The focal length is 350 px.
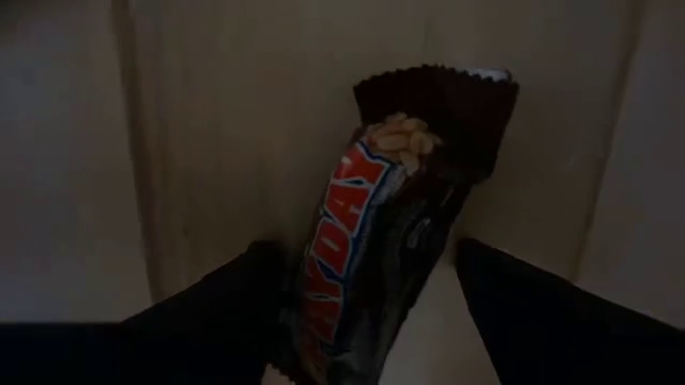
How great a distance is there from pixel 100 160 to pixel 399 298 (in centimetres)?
9.1

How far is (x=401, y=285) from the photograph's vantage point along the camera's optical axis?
8.9 cm

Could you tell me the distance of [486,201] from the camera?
10.7cm

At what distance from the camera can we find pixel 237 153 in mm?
97

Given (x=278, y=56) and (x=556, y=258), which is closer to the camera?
(x=278, y=56)

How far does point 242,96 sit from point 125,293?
2.88 inches

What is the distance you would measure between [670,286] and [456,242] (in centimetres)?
8.5

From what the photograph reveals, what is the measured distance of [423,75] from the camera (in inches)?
3.53

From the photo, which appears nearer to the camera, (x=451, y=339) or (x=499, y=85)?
(x=499, y=85)

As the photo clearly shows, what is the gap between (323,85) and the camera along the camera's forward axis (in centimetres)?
9.3

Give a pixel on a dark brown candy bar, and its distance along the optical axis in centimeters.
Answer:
(391, 203), 8.1 centimeters

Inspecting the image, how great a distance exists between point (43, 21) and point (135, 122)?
0.031 meters

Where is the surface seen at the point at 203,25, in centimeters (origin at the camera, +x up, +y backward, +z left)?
(4.4, -8.9, 3.6)

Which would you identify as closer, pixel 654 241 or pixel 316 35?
pixel 316 35

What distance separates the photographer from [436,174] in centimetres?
8.1

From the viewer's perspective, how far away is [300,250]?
10.5 centimetres

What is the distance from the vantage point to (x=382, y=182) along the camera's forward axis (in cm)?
8.0

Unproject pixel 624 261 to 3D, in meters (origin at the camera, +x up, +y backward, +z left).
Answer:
(-0.023, -0.118, -0.096)
